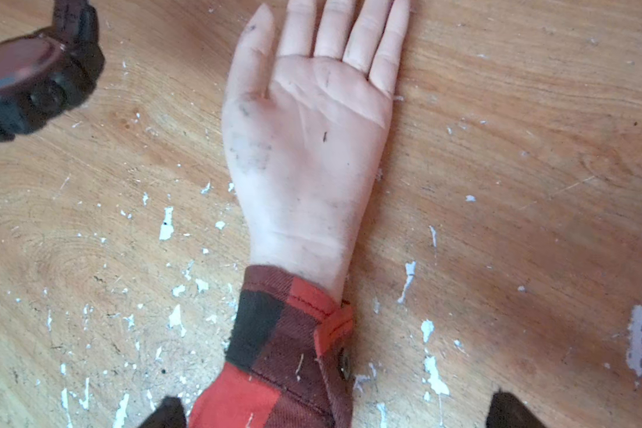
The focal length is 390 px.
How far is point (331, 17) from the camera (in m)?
0.22
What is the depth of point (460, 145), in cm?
21.2
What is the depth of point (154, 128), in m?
0.27
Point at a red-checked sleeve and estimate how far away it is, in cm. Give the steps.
Location: (269, 416)
Edge pixels: (193, 405), (349, 427)
Apparent size = sqrt((349 - 193)^2 + (427 - 405)^2) = 158 px
True size: about 6.4 cm
Depth = focal length * true size / apparent size = 390 * 6.4 / 158 = 15.8 cm
